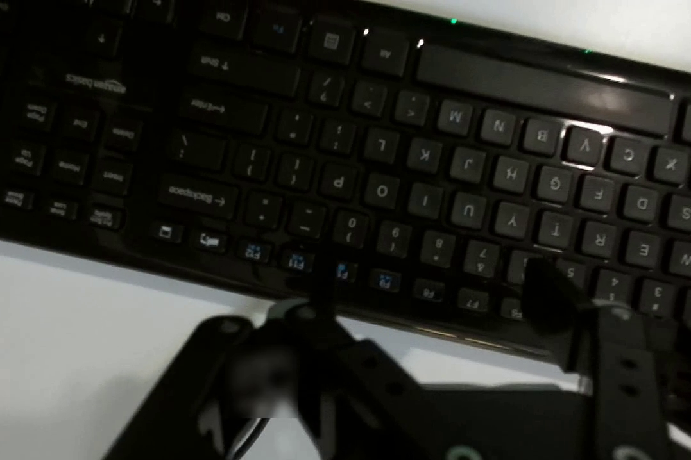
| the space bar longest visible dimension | 11.1 cm |
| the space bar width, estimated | 1.7 cm |
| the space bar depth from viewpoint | 20.2 cm |
